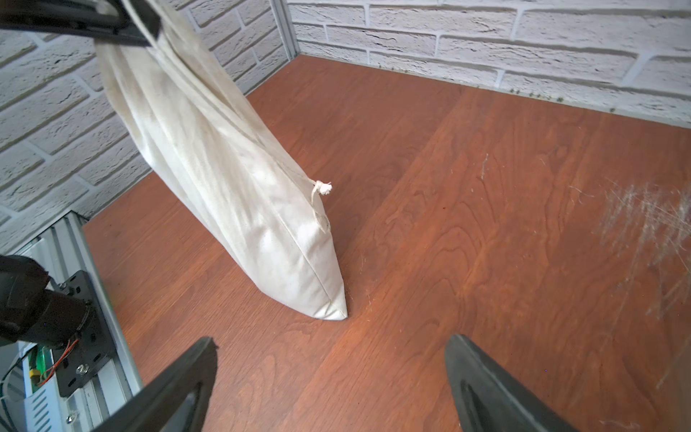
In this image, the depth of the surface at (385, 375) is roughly 26.2 centimeters.
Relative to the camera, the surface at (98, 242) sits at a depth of 48.1 centimeters.
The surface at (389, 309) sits 29.7 centimeters from the camera.
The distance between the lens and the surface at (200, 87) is 14.1 centimeters.
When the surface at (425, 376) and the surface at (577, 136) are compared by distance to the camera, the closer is the surface at (425, 376).
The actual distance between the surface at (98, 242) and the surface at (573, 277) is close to 76.9 centimeters.
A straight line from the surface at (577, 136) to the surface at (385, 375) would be 44.0 centimeters long.
